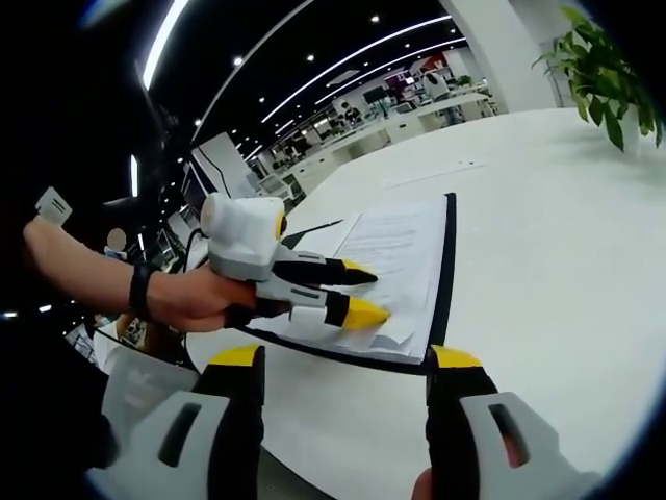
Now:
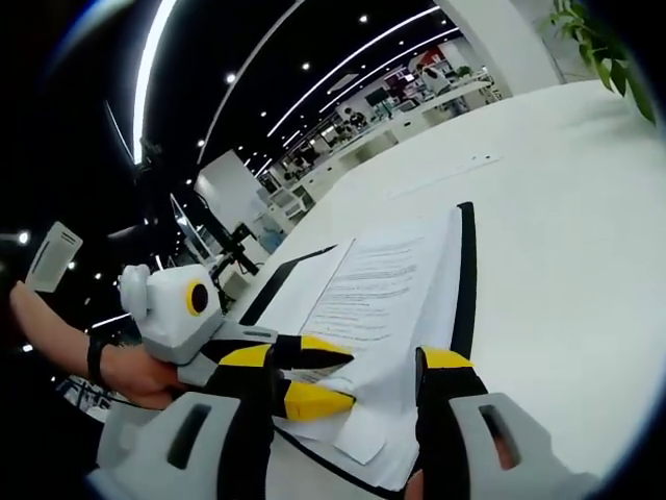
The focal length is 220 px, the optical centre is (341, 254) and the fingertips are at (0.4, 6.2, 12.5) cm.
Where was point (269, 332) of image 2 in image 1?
[317, 256]
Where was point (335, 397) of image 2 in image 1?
[375, 310]
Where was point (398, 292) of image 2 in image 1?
[404, 245]
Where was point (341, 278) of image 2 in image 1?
[354, 238]
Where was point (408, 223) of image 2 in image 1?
[407, 204]
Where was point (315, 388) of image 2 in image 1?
[360, 301]
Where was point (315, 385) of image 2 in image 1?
[360, 299]
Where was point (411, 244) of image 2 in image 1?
[410, 217]
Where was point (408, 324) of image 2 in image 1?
[413, 262]
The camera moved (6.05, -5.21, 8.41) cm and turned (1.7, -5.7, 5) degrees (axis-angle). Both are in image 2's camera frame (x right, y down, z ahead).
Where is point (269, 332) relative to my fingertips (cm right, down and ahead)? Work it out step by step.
Same point in image 1: (317, 256)
Lens distortion: too large to triangulate
Depth: about 19.2 cm
Right of the camera: about -6.9 cm
Down from the camera: about 7.4 cm
From the fingertips = (right, down, depth) - fingertips = (-6.9, 7.4, 19.2) - (0.4, 6.2, 12.5) = (-7.3, 1.2, 6.7) cm
If I closed now, would that point be between the fingertips? no
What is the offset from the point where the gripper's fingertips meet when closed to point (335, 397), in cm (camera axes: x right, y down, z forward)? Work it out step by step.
Same point in image 1: (375, 310)
Lens distortion: too large to triangulate
Depth: about 13.1 cm
Right of the camera: about -0.4 cm
Down from the camera: about 10.0 cm
From the fingertips = (right, down, depth) - fingertips = (-0.4, 10.0, 13.1) - (0.4, 6.2, 12.5) = (-0.8, 3.8, 0.6) cm
If I closed now, would that point be between the fingertips? no
